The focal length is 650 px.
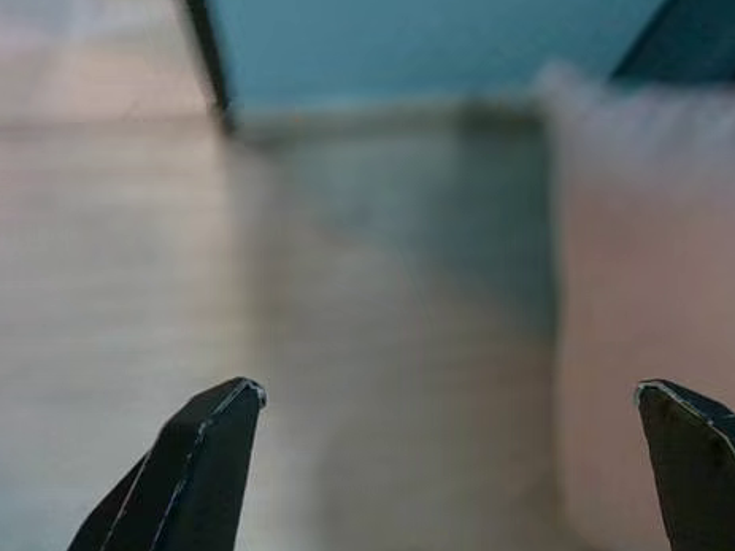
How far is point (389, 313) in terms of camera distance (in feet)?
2.635

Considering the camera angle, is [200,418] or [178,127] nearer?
[200,418]

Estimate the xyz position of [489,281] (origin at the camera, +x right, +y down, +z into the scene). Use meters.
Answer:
(0.156, 0.009, 0.814)

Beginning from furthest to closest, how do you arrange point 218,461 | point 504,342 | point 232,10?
point 504,342 → point 232,10 → point 218,461

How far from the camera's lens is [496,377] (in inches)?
30.68

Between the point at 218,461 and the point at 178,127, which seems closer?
the point at 218,461

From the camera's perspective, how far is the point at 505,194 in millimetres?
856

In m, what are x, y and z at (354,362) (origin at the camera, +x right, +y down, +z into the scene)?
(-0.014, 0.107, 0.789)

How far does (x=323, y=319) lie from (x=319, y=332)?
0.054 ft

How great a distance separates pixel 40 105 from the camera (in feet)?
2.935

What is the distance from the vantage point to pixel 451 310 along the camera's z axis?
2.634 ft

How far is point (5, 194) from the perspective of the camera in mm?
853

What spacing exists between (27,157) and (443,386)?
613 mm

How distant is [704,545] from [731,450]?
0.014 meters

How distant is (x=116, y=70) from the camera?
3.006 ft

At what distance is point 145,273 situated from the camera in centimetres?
82.1

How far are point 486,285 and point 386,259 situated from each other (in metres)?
0.131

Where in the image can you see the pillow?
[716,315]
